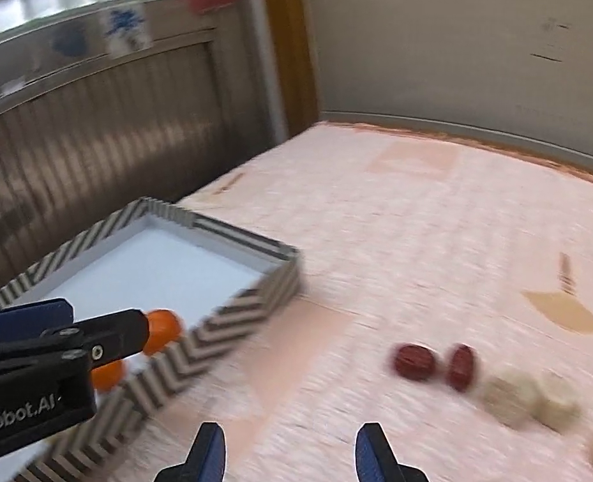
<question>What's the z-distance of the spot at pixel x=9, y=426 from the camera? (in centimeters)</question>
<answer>6.4 cm.</answer>
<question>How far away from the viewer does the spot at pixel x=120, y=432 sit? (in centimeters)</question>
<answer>18.6 cm.</answer>
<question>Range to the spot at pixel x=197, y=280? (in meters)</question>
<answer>0.315 m.</answer>
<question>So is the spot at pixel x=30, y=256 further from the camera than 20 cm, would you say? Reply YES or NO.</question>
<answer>YES.</answer>
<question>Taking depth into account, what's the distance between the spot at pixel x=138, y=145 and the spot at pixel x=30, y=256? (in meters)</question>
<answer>0.230 m.</answer>
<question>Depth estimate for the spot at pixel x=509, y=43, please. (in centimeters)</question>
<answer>55.1 cm.</answer>
